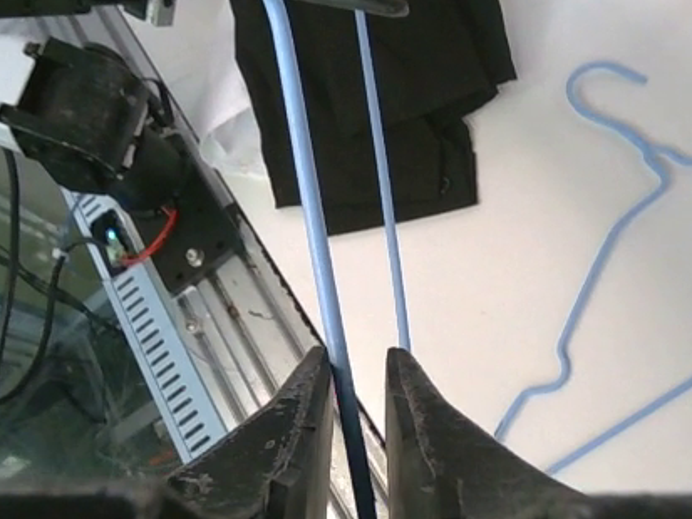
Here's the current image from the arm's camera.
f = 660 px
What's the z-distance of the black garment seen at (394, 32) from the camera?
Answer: 44.6 cm
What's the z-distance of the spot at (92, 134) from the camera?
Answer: 42.8 cm
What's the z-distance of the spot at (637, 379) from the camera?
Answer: 37.9 cm
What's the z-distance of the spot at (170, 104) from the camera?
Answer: 58.8 cm
